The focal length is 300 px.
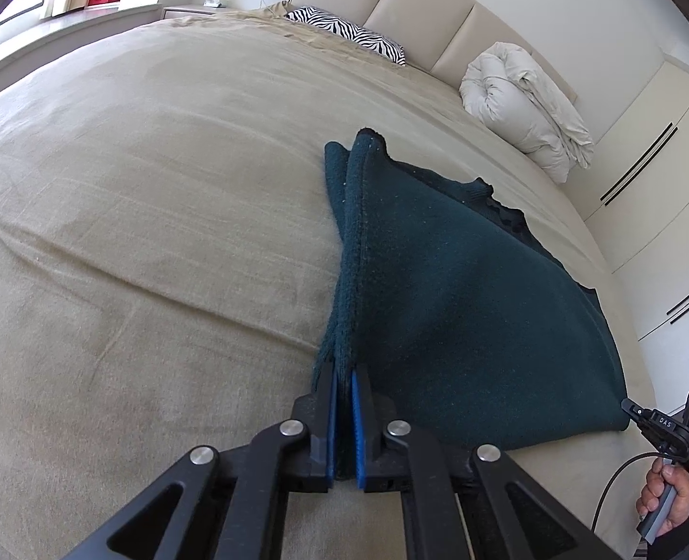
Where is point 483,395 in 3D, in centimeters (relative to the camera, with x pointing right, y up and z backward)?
(8.5, -6.9, -15.4)

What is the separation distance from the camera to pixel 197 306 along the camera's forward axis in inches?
4.24

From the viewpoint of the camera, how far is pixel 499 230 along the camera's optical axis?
263mm

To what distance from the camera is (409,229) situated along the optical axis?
0.198m

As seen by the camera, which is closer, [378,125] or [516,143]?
[378,125]

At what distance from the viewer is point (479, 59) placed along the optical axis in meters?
1.096

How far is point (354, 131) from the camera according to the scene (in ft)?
0.920

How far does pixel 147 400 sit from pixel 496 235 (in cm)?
28.7

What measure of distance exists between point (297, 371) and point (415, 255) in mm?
110

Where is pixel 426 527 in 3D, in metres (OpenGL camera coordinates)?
(0.017, -0.049, -0.041)

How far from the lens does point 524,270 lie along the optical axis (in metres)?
0.248

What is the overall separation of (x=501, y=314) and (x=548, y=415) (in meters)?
0.094

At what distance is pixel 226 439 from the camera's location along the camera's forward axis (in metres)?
0.085

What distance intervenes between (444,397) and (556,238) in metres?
0.548

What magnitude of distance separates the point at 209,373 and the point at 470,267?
0.188m

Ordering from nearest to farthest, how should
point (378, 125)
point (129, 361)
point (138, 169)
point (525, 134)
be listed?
point (129, 361) → point (138, 169) → point (378, 125) → point (525, 134)

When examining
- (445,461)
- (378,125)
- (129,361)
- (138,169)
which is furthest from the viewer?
(378,125)

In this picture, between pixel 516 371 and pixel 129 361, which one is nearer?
pixel 129 361

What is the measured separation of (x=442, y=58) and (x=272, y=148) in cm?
169.2

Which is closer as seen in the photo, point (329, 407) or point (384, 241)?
point (329, 407)

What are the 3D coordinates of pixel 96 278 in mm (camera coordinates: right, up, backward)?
(-102, 2, -89)

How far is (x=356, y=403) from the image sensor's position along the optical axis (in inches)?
3.58

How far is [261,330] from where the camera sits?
0.382ft
